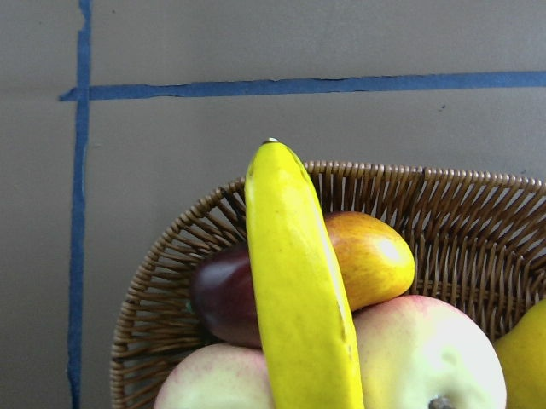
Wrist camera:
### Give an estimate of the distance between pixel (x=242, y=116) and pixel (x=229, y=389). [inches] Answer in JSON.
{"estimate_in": 6.6}

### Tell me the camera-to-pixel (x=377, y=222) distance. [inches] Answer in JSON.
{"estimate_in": 8.3}

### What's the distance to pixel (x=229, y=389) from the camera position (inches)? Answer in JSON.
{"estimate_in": 7.3}

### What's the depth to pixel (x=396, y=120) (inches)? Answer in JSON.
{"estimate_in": 10.2}

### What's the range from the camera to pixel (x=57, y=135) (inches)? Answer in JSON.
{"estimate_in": 10.9}

